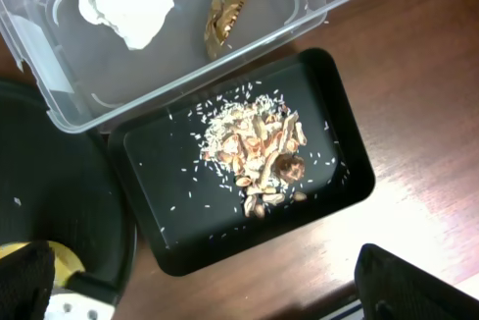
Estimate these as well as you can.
The move that takes the tool tip to the gold-brown wrapper at (x=228, y=8), in its own frame, is 3 cm right, 6 cm up and 31 cm forward.
